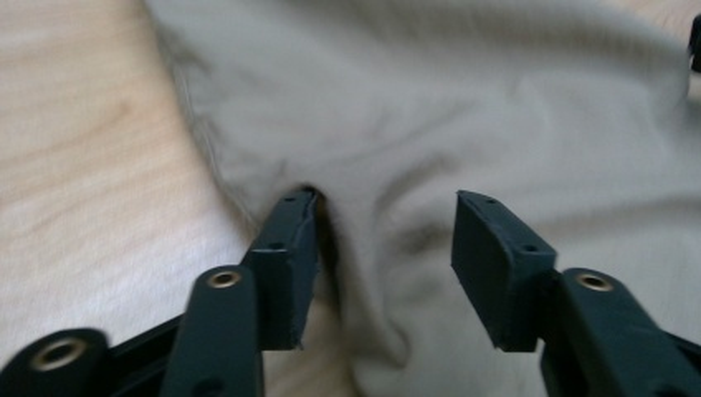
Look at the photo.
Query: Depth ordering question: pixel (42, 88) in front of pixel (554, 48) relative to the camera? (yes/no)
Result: yes
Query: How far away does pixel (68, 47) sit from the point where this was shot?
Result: 17.4cm
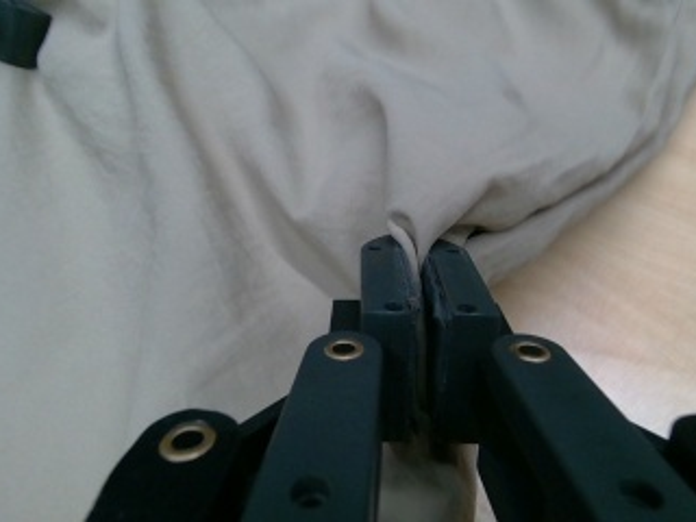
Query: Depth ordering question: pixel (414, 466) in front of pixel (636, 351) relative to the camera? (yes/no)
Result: yes
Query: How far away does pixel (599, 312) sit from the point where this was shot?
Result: 16.4cm
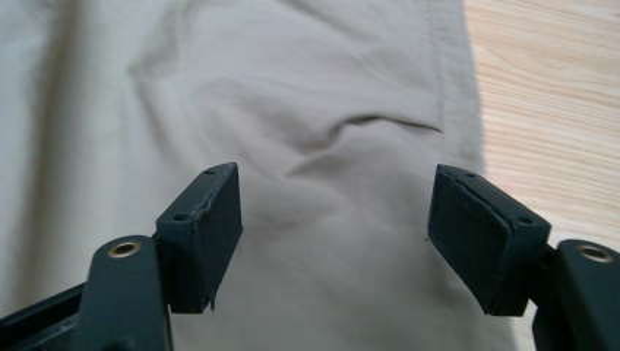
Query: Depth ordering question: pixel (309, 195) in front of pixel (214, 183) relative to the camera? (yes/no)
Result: no
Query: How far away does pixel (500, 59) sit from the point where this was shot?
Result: 17.6cm
